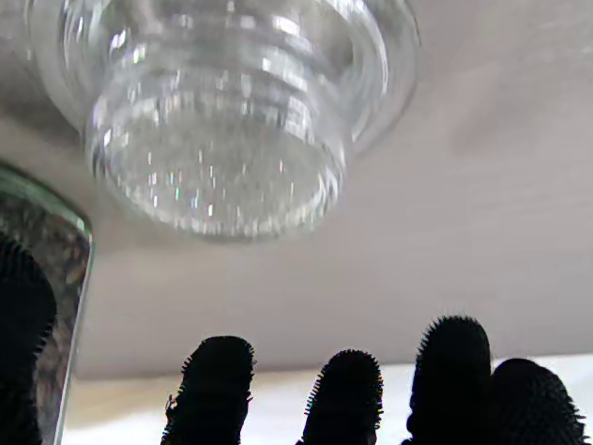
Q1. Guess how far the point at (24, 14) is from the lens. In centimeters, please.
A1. 14.6 centimeters

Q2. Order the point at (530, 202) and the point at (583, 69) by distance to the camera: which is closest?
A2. the point at (583, 69)

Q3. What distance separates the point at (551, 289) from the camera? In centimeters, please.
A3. 30.0 centimeters

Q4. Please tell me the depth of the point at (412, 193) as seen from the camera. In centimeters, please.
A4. 21.9 centimeters

